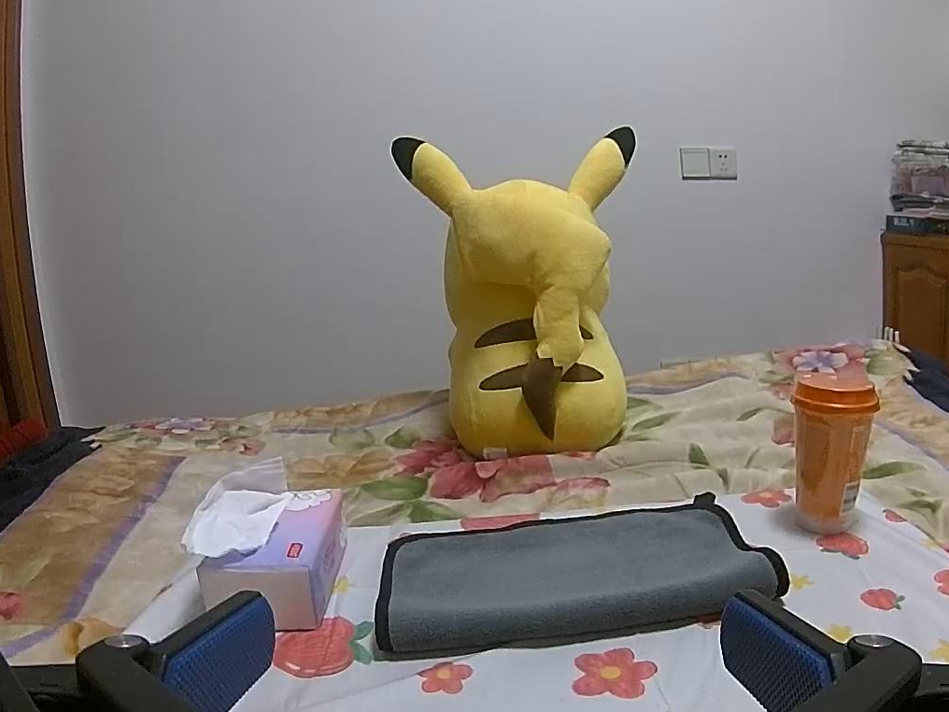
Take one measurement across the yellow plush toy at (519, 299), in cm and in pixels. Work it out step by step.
Physical size: about 35.5 cm
Edge pixels: (514, 180), (527, 453)
Size in the image = sqrt((527 - 514)^2 + (453 - 180)^2) = 273 px
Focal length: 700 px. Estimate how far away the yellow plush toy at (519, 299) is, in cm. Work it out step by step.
Depth = focal length * physical size / size in the image = 700 * 35.5 / 273 = 91.0 cm
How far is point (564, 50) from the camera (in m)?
1.694
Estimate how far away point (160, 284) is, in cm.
176.1
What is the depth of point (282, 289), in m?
1.806
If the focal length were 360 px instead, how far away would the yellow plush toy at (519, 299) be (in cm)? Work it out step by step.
Depth = focal length * physical size / size in the image = 360 * 35.5 / 273 = 46.8 cm
